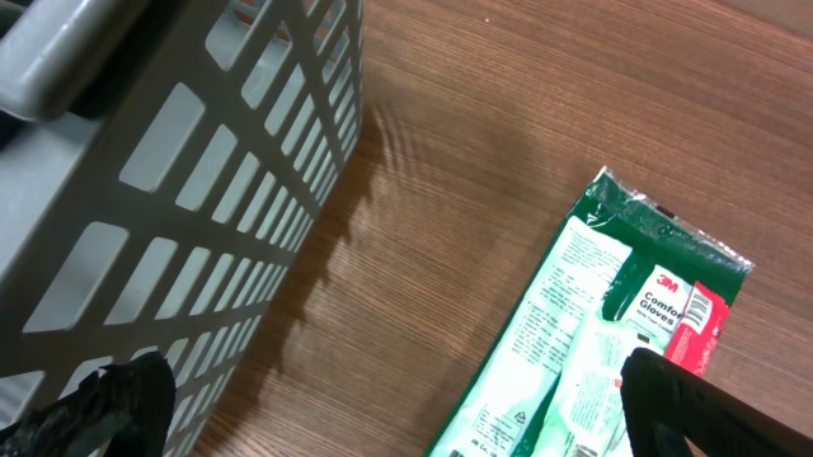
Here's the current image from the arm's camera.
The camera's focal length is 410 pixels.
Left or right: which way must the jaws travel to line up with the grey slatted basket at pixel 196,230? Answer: left
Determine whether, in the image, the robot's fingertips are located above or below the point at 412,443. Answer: above
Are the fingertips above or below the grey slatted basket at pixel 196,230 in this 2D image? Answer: below
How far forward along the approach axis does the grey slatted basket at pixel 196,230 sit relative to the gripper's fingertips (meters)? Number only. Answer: 0.067
